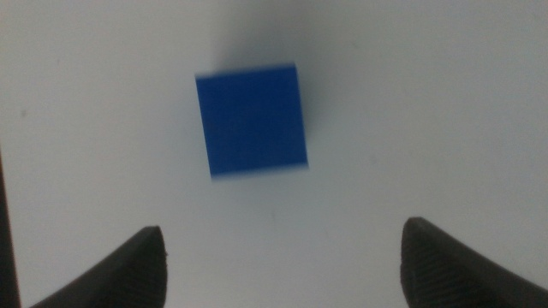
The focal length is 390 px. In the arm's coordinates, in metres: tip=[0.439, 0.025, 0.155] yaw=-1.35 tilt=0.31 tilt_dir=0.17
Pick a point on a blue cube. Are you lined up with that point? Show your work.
Blue cube: pixel (250, 99)
Spot straight below the gripper: (280, 185)
Error right in the picture ≈ -0.013 m
Error up in the picture ≈ 0.050 m
Picture right, in the arm's axes = (cos(yaw), sin(yaw)) = (cos(-1.35), sin(-1.35)) = (0.219, -0.976)
Picture up, in the arm's axes = (-sin(yaw), cos(yaw)) = (0.976, 0.219)
Move = error right × picture right + error up × picture up = -0.013 × (0.219, -0.976) + 0.050 × (0.976, 0.219) = (0.046, 0.024) m
Goal = tip + move = (0.439, 0.025) + (0.046, 0.024) = (0.485, 0.049) m
Length of the move = √(0.046² + 0.024²) = 0.052 m
Lined up (within 0.02 m)? 0.052 ≥ 0.02, so no
